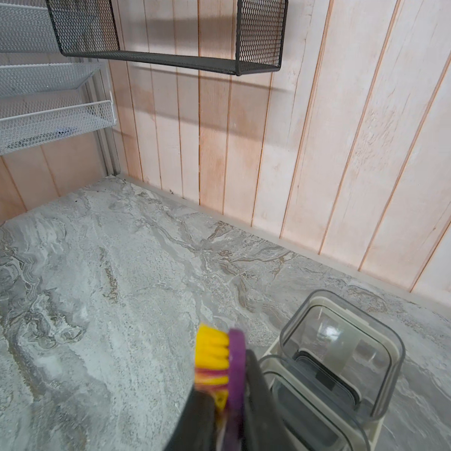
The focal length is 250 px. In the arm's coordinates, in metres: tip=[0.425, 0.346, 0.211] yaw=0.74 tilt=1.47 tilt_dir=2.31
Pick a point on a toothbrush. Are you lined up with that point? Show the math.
Toothbrush: pixel (236, 374)
Going straight down, the gripper lands at: (233, 366)
Gap right in the image ≈ 0.001 m
Gap up in the image ≈ -0.011 m
Image right, in the arm's axes = (cos(yaw), sin(yaw)) = (cos(0.74), sin(0.74)) = (0.738, 0.674)
Image up, in the arm's axes = (-sin(yaw), cos(yaw)) = (-0.674, 0.738)
Move = gap right × image right + gap up × image up = 0.001 × (0.738, 0.674) + (-0.011) × (-0.674, 0.738) = (0.008, -0.007) m
Target = tip + move = (0.425, 0.346) + (0.008, -0.007) = (0.433, 0.339) m
Distance to move = √(0.008² + (-0.007)²) = 0.011 m
Lined up (within 0.02 m)? 0.011 < 0.02, so yes
